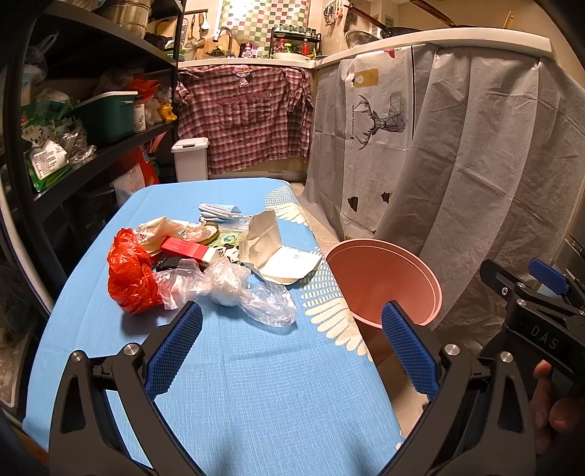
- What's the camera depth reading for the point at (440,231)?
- The camera is separated from the point at (440,231) by 44.7 cm.
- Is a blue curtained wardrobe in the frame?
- No
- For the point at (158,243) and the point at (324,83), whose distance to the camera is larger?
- Of the point at (158,243) and the point at (324,83), the camera is farther from the point at (324,83).
